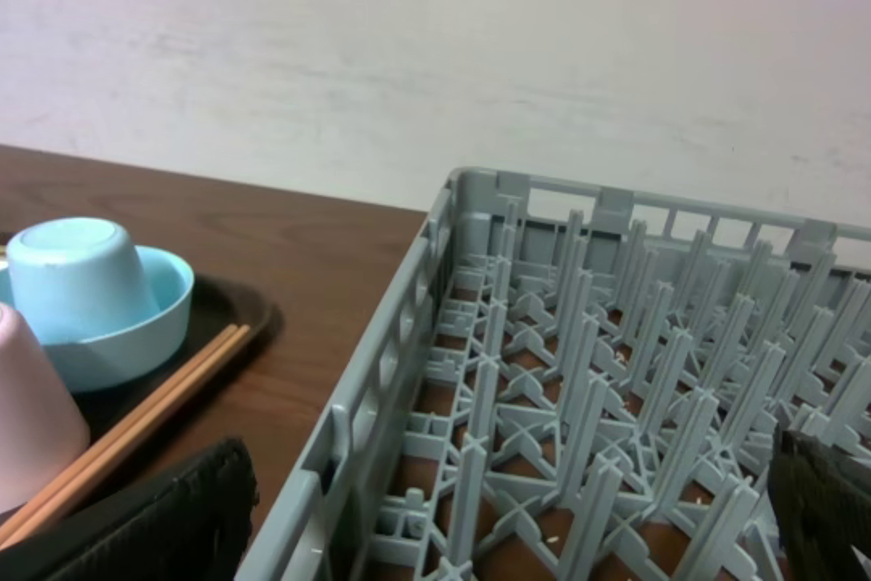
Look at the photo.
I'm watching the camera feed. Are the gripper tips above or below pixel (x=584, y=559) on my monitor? above
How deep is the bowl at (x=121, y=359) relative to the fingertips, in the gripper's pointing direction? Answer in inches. approximately 7.3 in
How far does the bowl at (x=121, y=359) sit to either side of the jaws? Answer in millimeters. left 224 mm
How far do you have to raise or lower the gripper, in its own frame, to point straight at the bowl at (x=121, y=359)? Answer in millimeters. down 93 mm
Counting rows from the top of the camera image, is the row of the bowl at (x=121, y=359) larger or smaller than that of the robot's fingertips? smaller
